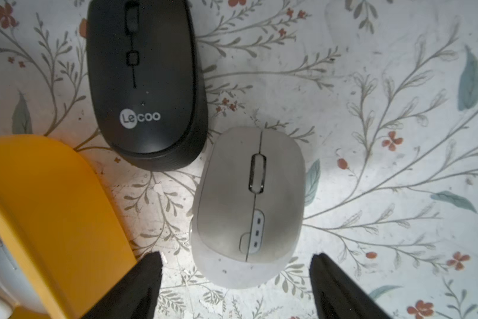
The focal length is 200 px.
(1) Estimate the left/right move needed to align the gripper with the black mouse at x=143, y=68. (in centimetres) No need to be exact.
Solution: left by 5
(2) Estimate the left/right move needed to align the gripper with the box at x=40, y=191. (in centimetres) No need to be exact.
Solution: left by 10
(3) How far would my fingertips travel in a straight line to get to the grey mouse at x=250, y=203 (centimetres)? No need to be exact. Number only.
Solution: 3
